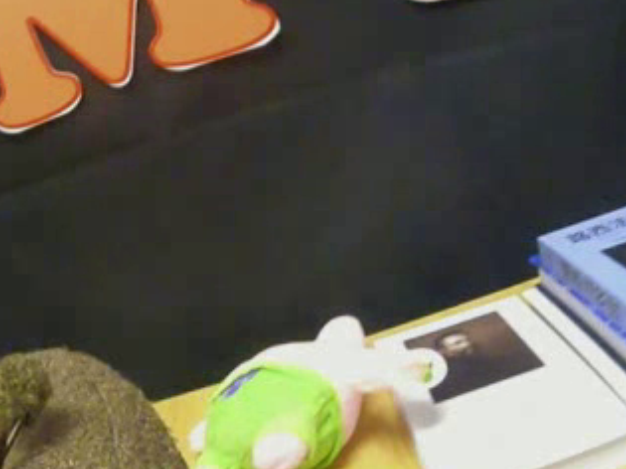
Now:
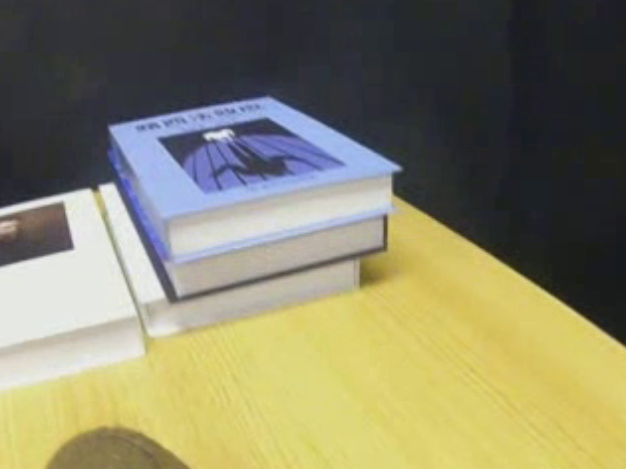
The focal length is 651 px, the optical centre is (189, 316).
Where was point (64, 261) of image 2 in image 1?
[542, 378]
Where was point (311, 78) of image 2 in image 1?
out of view
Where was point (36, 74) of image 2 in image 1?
[424, 177]
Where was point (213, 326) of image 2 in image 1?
out of view
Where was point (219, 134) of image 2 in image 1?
out of view
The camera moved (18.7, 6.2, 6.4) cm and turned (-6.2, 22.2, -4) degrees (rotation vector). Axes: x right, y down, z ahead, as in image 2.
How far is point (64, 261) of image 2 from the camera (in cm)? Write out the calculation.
Match in image 1: (542, 378)
Lens distortion: too large to triangulate
Depth by eye ≈ 50.4 cm
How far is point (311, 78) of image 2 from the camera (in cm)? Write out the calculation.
Match in image 1: out of view, so can't triangulate
Depth by eye ≈ 79.8 cm
